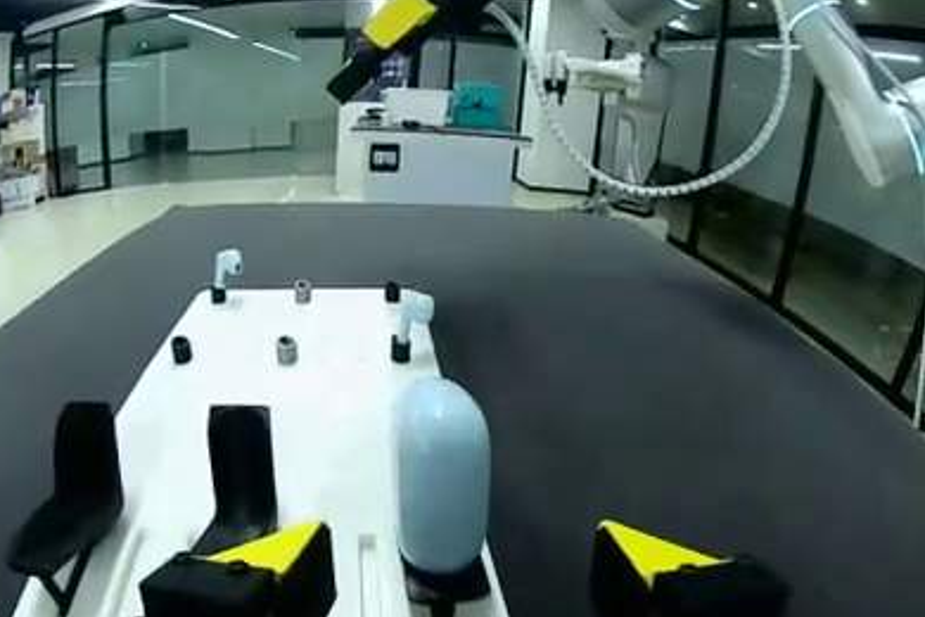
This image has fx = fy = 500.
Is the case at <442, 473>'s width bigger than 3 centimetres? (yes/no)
no
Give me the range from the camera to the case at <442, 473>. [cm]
10.5 centimetres
